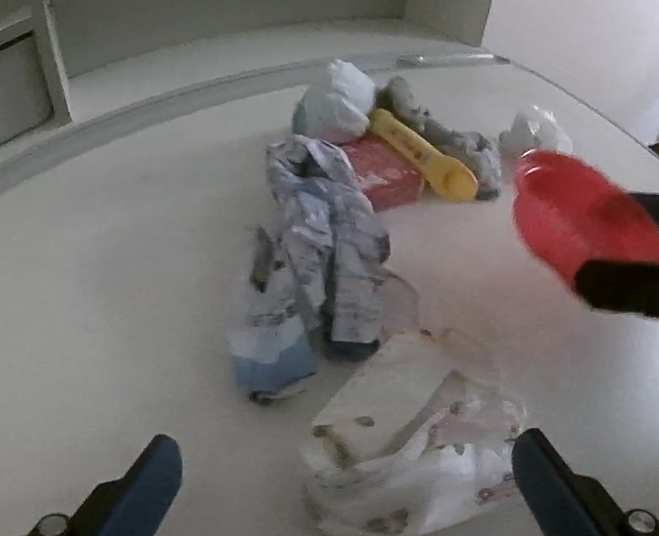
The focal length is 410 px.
<question>Which one is deeper in the image, the surface at [205, 78] or the surface at [343, 457]? Answer in a sentence.</question>
<answer>The more distant is the surface at [205, 78].</answer>
<question>The surface at [605, 72] or the surface at [481, 59], farther from camera? Tell me briefly.</question>
<answer>Farther: the surface at [605, 72]</answer>
<question>Please determine whether the surface at [285, 48] is closer to the camera than the surface at [391, 502].</question>
<answer>no</answer>
<question>So is the surface at [106, 53] further from the camera than 8 inches, would you say?</question>
<answer>yes</answer>
<question>dist the surface at [391, 502] to the surface at [106, 53]? Round it. Tell me briefly.</question>
<answer>approx 20 inches</answer>
